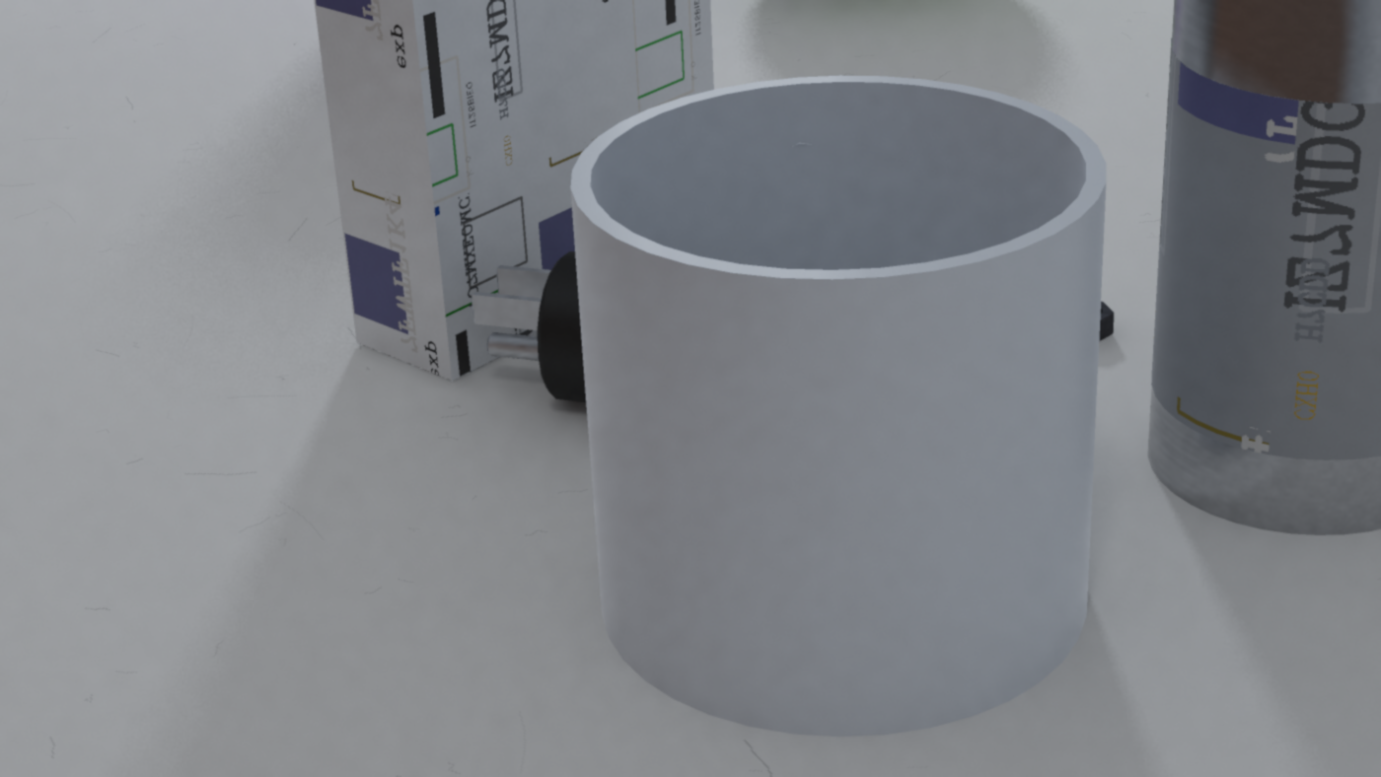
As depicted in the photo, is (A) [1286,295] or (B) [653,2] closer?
(A) [1286,295]

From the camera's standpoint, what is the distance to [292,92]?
61.5 centimetres

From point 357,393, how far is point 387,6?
0.079 meters

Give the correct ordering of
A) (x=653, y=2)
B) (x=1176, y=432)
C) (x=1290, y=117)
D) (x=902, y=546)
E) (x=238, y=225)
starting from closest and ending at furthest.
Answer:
(x=902, y=546), (x=1290, y=117), (x=1176, y=432), (x=653, y=2), (x=238, y=225)

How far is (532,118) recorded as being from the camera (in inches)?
17.80

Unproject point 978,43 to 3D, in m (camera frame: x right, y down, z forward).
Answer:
(0.080, -0.096, 0.626)

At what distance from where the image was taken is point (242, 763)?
0.346 meters

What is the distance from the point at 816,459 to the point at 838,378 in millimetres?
14

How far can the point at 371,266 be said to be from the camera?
46.0 cm

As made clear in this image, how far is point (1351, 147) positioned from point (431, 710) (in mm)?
171

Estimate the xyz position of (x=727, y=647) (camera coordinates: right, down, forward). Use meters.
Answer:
(0.006, 0.039, 0.344)

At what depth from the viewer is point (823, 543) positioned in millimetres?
330

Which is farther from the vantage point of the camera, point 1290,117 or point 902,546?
point 1290,117

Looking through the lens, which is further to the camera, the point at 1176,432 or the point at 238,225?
the point at 238,225

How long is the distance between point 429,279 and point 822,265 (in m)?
0.092

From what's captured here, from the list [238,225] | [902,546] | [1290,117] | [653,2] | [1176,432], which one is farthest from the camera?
[238,225]

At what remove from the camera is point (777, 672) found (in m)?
0.343

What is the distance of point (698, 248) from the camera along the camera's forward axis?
1.267 feet

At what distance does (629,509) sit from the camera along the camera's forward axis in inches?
13.70

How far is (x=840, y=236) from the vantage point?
39.3 cm

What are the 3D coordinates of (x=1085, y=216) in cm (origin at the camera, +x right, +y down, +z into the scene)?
(5.7, -2.5, 32.7)

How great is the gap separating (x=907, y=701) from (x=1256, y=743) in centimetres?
5.3

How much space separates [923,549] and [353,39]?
17.0 centimetres
